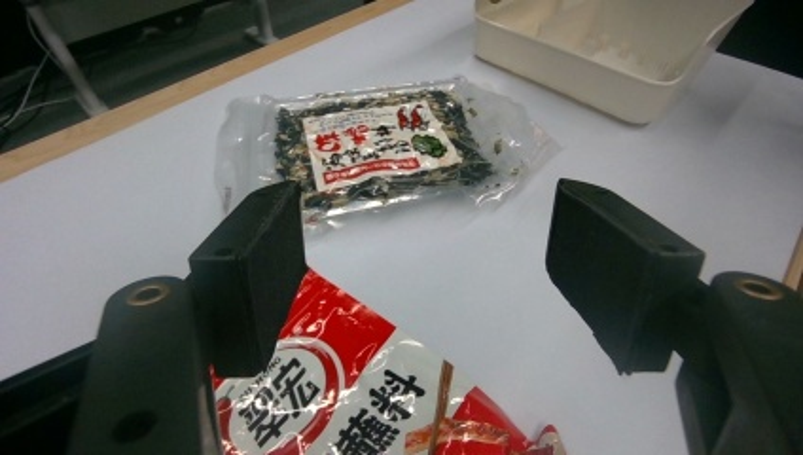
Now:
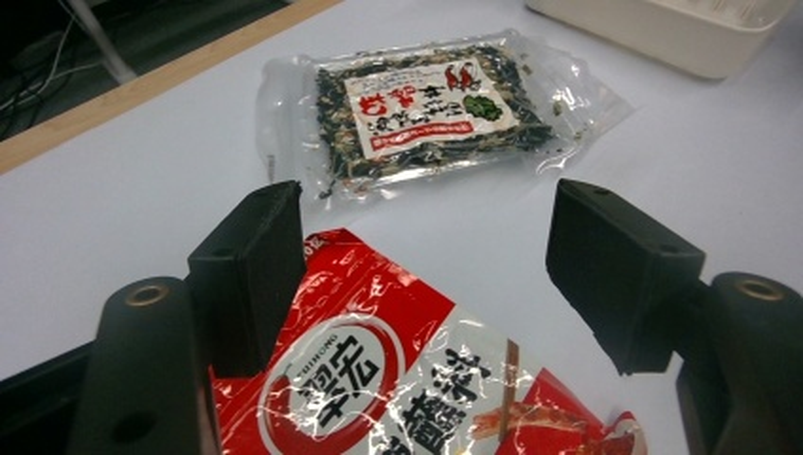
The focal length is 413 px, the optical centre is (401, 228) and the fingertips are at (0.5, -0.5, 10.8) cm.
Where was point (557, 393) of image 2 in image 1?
[486, 409]
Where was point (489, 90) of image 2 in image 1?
[436, 129]
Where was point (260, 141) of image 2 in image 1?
[219, 174]
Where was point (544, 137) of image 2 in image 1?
[484, 173]
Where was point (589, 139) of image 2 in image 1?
[524, 175]
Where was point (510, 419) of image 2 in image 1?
[439, 435]
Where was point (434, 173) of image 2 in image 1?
[381, 205]
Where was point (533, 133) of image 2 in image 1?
[473, 169]
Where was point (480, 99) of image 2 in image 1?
[427, 138]
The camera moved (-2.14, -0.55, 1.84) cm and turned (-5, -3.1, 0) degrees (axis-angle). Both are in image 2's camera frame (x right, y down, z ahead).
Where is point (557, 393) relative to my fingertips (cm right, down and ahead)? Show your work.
Same point in image 1: (486, 409)
Lens distortion: small
Corrected for the turn = (486, 409) rotated by (5, 3.1, 0) degrees = (506, 369)
Shift in x = 506 - 557 = -51 px
Pixels from centre = 506 - 401 = 105 px
Depth = (focal length * move right - pixels from centre * move ahead) / shift = (413 * (-2.14) - 105 * 1.84) / (-51) = (-883.82 - 193.2) / (-51) = -1077.02 / (-51) = 21.1 cm
Right of the camera ~ 8.1 cm
Down from the camera ~ 8.6 cm
From the fingertips = (right, down, depth) - fingertips = (8.1, 8.6, 21.1) - (0.5, -0.5, 10.8) = (7.6, 9.1, 10.3) cm
Would closing now pinch that exact spot? no
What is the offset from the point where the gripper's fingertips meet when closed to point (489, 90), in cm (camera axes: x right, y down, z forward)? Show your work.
Same point in image 1: (436, 129)
Lens distortion: small
Corrected for the turn = (436, 129) rotated by (5, 3.1, 0) degrees = (460, 89)
Shift in x = 460 - 489 = -29 px
Pixels from centre = 460 - 401 = 59 px
Depth = (focal length * move right - pixels from centre * move ahead) / shift = (413 * (-2.14) - 59 * 1.84) / (-29) = (-883.82 - 108.56) / (-29) = -992.38 / (-29) = 34.2 cm
Right of the camera = (x - centre x) * depth / focal length = (489 - 401) * 34.2 / 413 = 7.3 cm
Down from the camera = (y - centre y) * depth / focal length = (90 - 228) * 34.2 / 413 = -11.4 cm
From the fingertips = (right, down, depth) - fingertips = (7.3, -11.4, 34.2) - (0.5, -0.5, 10.8) = (6.8, -10.9, 23.4) cm
Would closing now pinch that exact spot? no
